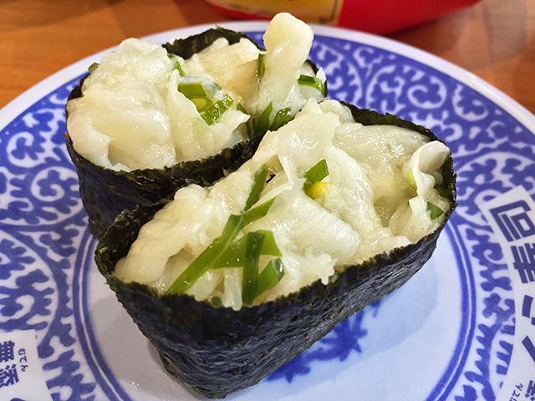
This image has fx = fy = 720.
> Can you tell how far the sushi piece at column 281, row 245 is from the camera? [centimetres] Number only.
10.9
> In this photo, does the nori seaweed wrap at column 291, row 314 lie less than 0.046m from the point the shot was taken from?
No.
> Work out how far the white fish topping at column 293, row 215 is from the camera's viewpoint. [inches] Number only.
4.3
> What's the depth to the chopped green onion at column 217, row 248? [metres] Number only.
0.106
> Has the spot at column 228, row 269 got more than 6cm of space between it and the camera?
Yes.
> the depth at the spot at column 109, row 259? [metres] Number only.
0.110
